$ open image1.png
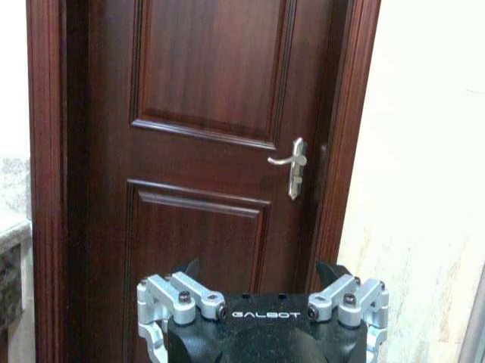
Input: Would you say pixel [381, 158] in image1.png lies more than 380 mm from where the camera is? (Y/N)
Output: Y
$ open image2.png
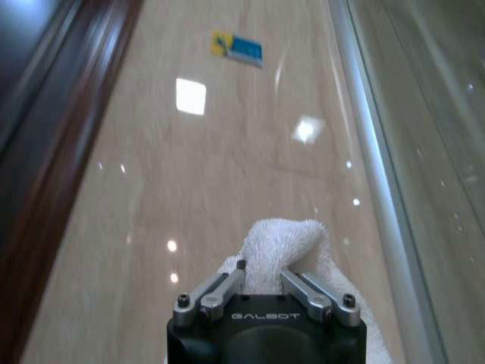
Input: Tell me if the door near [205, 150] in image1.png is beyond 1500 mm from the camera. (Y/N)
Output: N
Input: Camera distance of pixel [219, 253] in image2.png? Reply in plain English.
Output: Approximately 413 mm.
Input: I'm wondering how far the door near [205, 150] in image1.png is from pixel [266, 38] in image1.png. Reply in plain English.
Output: Somewhere around 319 mm.
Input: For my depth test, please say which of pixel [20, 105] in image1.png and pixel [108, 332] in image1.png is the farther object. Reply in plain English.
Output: Pixel [108, 332] in image1.png is the more distant one.
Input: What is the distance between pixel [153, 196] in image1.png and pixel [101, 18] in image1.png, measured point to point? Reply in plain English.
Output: About 411 mm apart.
